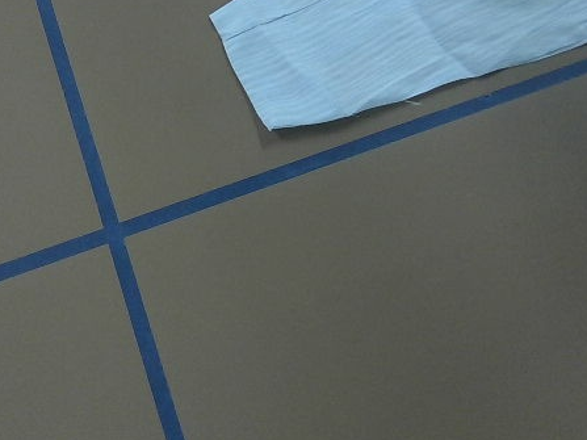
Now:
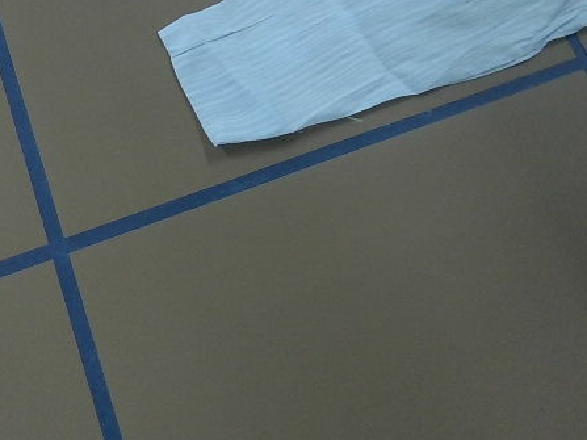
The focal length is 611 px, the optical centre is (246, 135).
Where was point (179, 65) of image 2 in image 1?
[231, 48]
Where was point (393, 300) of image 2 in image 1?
[455, 288]
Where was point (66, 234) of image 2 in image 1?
[121, 218]
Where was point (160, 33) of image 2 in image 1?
[212, 16]
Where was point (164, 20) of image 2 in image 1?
[216, 3]
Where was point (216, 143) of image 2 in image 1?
[270, 127]
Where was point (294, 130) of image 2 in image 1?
[350, 114]
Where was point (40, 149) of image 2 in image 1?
[93, 133]
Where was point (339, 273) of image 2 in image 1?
[398, 260]
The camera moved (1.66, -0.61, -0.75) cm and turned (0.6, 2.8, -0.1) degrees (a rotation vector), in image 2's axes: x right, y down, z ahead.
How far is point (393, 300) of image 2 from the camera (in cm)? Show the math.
Same point in image 1: (455, 288)
Lens distortion: small
With the camera's turn undone = (455, 288) rotated by (-0.6, -2.8, 0.1) degrees = (422, 293)
Shift in x = 422 − 393 = 29 px
Pixels from centre = 422 − 246 = 176 px
Depth = (focal length × move right − pixels from centre × move ahead) / shift = (611 × 1.66 − 176 × (-0.75)) / 29 = (1014.26 − (-132)) / 29 = 1146.26 / 29 = 39.5 cm
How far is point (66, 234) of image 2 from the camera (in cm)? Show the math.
Same point in image 1: (121, 218)
Lens distortion: small
With the camera's turn undone = (121, 218) rotated by (-0.6, -2.8, 0.1) degrees = (89, 225)
Shift in x = 89 − 66 = 23 px
Pixels from centre = 89 − 246 = -157 px
Depth = (focal length × move right − pixels from centre × move ahead) / shift = (611 × 1.66 − (-157) × (-0.75)) / 23 = (1014.26 − 117.75) / 23 = 896.51 / 23 = 39.0 cm
